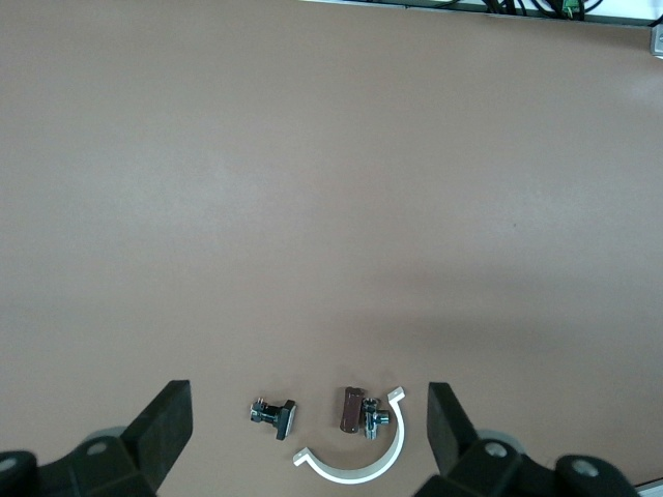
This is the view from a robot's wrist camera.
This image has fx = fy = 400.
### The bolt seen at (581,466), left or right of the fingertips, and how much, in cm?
7.0 right

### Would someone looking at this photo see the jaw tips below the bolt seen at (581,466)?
no

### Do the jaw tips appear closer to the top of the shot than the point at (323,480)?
yes

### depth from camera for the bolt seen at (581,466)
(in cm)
9.6

